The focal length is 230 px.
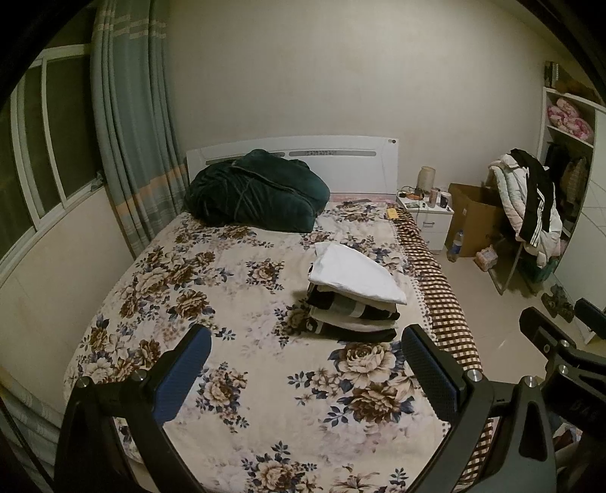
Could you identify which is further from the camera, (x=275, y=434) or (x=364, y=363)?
(x=364, y=363)

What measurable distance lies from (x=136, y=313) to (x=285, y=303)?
0.70m

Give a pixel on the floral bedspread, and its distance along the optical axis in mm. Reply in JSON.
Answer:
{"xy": [235, 303], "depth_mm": 895}

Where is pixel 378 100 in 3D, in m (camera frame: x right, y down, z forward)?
(0.559, -1.199, 1.404)

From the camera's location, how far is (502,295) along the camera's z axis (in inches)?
56.59

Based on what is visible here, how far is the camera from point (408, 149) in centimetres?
161.9

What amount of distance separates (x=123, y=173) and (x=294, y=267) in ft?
4.16

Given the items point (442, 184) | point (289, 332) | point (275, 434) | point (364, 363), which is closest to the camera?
point (275, 434)

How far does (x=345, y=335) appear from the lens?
74.6 centimetres

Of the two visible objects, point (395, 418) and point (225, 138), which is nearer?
point (395, 418)

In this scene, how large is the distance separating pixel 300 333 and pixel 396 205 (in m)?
1.27

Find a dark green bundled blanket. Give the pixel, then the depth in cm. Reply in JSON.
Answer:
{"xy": [258, 193], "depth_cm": 132.8}

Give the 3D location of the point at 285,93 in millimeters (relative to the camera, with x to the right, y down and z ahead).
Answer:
(-148, -1240, 1417)

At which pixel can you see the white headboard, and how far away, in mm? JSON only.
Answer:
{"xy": [341, 156], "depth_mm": 1625}

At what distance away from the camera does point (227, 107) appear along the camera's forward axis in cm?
148.5

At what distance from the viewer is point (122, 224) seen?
1.22 metres

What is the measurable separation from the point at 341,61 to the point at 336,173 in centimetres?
92.2

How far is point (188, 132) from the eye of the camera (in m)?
1.60

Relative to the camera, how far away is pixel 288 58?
1.24 m

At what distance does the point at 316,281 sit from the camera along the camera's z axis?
0.64 meters
